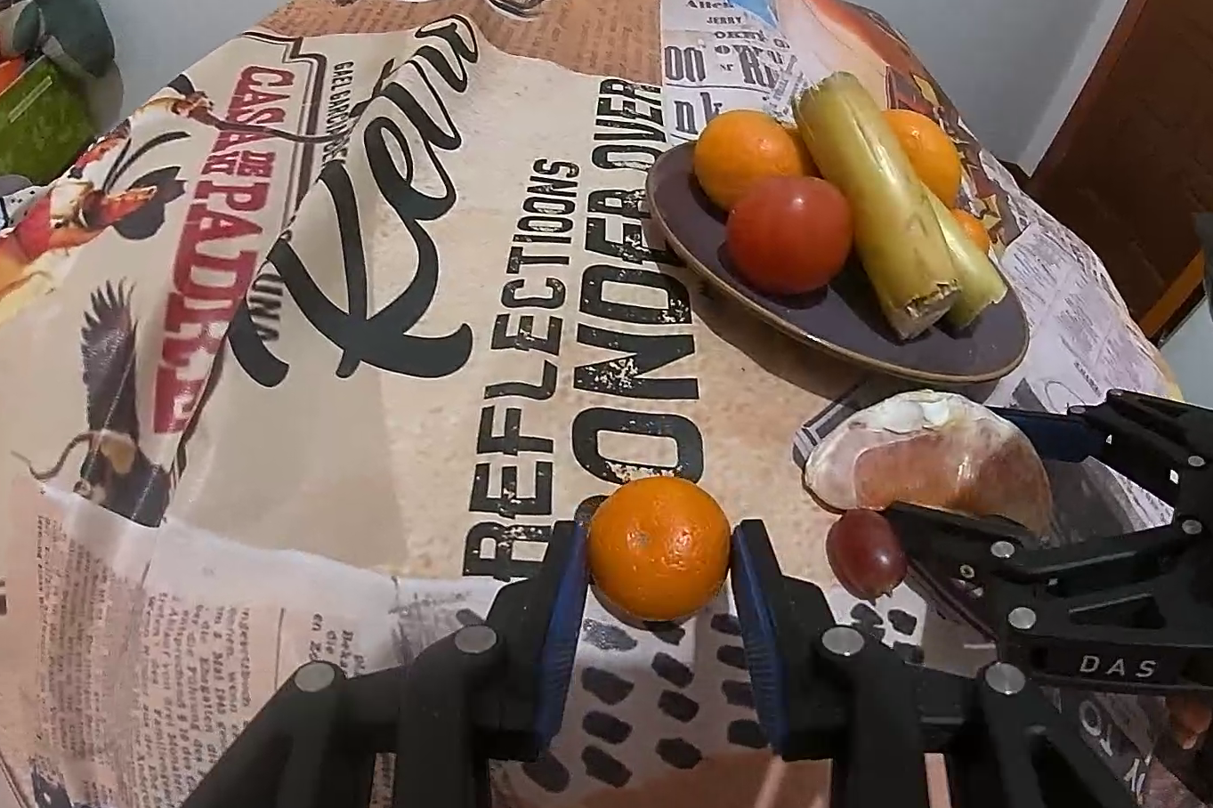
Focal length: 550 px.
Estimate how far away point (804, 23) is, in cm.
41.4
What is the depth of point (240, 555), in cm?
10.8
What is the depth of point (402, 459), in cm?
14.8
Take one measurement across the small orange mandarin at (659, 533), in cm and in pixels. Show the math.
Physical span ≈ 3.4 cm
Edge pixels: (659, 476), (659, 622)
Apparent span = 622 - 476 = 146 px
